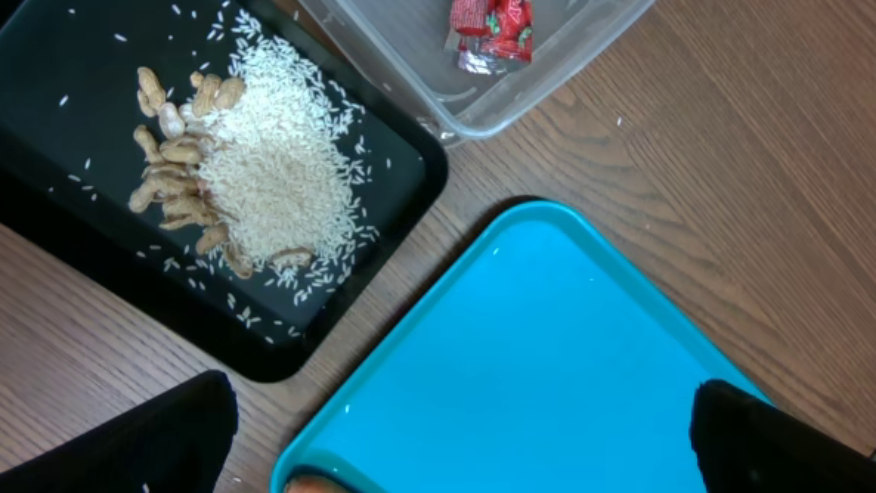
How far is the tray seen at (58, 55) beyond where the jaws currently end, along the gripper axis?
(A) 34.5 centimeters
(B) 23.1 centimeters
(B)
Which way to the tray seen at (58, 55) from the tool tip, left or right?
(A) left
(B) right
(A)
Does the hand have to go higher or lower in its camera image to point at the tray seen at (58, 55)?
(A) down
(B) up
(B)
